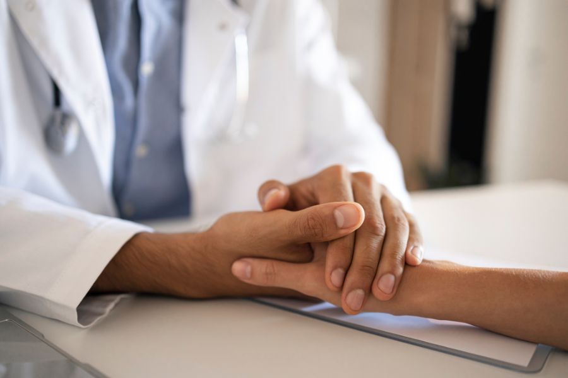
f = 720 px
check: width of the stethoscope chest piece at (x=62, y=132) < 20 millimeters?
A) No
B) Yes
A

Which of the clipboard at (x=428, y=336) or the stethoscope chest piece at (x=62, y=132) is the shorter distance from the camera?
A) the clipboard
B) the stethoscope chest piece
A

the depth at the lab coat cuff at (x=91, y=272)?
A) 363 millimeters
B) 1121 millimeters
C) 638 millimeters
C

